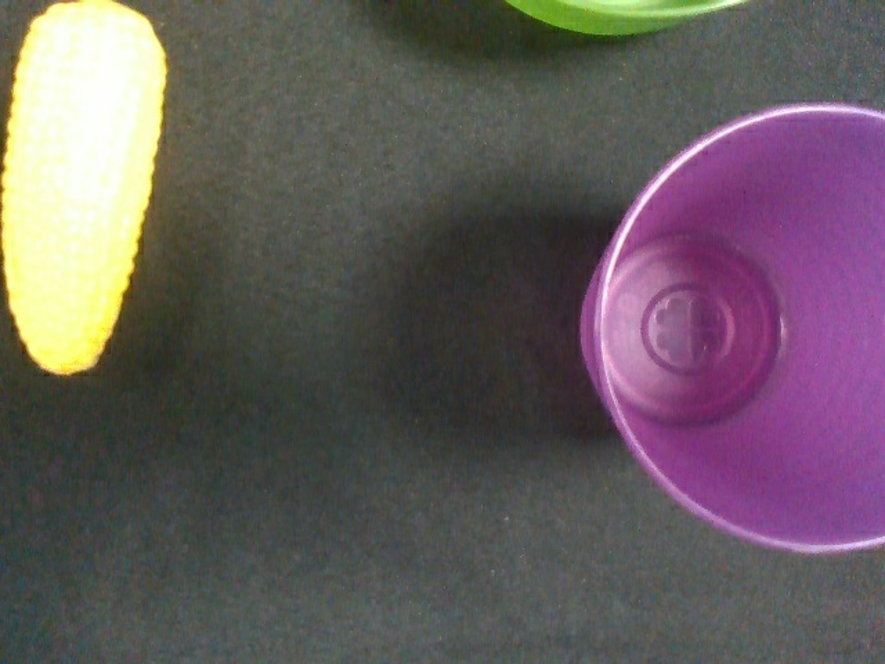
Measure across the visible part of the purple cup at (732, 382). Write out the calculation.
Real size ≈ 6.9 cm
Endpoints: (732, 123), (732, 533)
Size in the image = 533 − 123 = 410 px
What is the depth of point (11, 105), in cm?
23.1
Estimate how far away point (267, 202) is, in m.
0.230
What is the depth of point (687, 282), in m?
0.224
